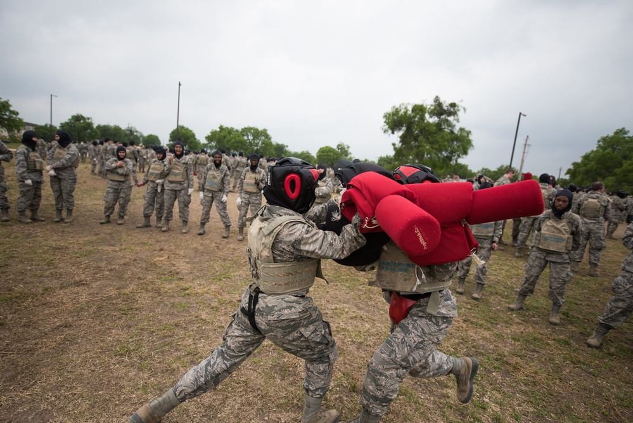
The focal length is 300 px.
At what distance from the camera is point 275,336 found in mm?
2342

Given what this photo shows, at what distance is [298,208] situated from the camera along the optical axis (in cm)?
251

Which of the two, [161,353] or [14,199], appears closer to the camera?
[161,353]

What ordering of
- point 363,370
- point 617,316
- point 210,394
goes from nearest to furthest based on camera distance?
point 210,394
point 363,370
point 617,316

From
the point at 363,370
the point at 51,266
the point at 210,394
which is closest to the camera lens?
the point at 210,394

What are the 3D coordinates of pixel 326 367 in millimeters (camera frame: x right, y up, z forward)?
(83, -1367, 2590)

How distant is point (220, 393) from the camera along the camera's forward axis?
3137mm

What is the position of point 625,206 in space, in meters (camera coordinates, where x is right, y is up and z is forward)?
(15.66, 0.26, 14.99)

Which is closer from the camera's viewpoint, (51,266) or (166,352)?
(166,352)

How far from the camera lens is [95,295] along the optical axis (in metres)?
4.88

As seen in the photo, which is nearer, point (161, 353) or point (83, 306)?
point (161, 353)

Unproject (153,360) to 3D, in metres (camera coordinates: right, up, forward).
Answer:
(-1.95, -1.77, 3.52)

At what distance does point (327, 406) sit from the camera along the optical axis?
3.10 metres

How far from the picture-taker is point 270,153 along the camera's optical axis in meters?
75.4

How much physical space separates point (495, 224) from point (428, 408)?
4.38 meters

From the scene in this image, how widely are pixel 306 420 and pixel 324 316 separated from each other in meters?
2.23

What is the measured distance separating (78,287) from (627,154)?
4836 centimetres

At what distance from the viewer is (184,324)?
4316 millimetres

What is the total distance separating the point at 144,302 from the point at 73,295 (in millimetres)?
1152

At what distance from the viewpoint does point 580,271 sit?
8984 mm

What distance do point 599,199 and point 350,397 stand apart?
33.9 ft

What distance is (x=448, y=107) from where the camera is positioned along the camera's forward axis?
34781 mm

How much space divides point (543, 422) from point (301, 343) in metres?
2.87
